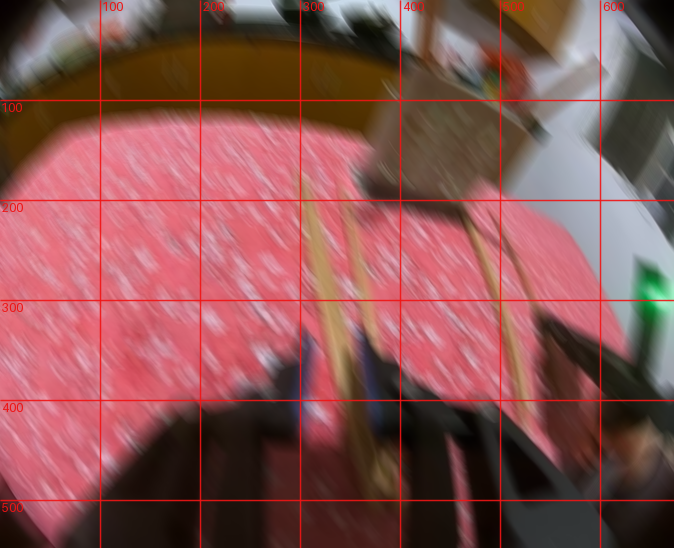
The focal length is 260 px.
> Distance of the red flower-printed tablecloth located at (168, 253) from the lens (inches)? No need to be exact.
6 in
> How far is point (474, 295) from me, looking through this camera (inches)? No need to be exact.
8 in
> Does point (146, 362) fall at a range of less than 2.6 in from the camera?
no
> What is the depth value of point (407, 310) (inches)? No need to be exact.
7 in
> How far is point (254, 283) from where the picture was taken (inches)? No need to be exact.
6 in
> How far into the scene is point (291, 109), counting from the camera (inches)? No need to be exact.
43 in
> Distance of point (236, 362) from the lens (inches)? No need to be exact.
5 in
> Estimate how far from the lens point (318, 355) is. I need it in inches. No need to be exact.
6 in
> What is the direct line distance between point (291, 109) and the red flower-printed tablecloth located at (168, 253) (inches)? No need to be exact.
49 in
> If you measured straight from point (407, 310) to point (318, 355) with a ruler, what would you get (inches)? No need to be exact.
3 in
